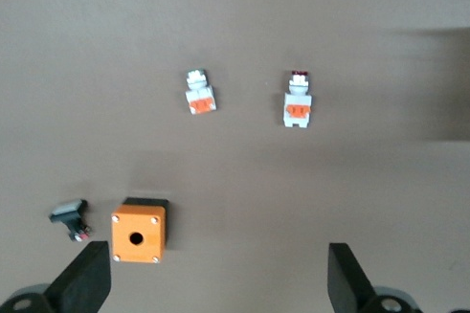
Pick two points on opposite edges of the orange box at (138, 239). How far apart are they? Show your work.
Real size: about 9.8 cm
Edge pixels: (138, 262), (140, 198)
Apparent size = sqrt((140 - 138)^2 + (262 - 198)^2) = 64 px
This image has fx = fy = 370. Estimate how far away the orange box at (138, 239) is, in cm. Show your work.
Depth = focal length * real size / apparent size = 370 * 9.8 / 64 = 56.7 cm
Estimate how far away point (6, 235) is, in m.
0.619
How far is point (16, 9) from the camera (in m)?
0.546
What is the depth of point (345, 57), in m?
0.558
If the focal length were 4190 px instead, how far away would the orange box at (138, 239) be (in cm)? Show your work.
Depth = focal length * real size / apparent size = 4190 * 9.8 / 64 = 641.6 cm
